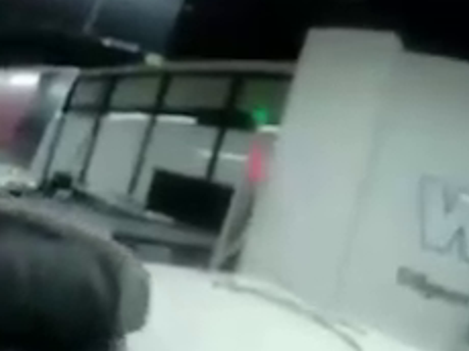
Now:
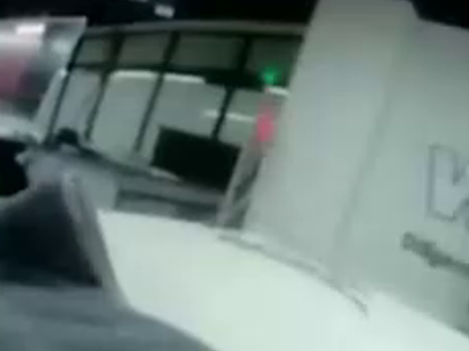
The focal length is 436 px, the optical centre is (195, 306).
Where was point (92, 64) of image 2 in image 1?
[87, 106]
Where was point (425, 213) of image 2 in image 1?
[418, 245]
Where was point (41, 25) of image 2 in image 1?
[36, 75]
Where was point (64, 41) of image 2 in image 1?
[59, 86]
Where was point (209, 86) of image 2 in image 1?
[201, 127]
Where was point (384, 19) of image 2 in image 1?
[371, 52]
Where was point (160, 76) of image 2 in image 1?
[152, 118]
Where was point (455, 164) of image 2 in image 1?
[446, 194]
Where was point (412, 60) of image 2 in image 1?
[400, 93]
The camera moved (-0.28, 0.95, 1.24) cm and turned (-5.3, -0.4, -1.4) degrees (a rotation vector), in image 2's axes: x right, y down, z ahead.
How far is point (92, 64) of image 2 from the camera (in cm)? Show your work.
Match in image 1: (87, 106)
Lens distortion: too large to triangulate
Depth by eye ≈ 470.3 cm
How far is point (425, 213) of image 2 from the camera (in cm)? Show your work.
Match in image 1: (418, 245)
Lens distortion: too large to triangulate
Depth by eye ≈ 247.0 cm
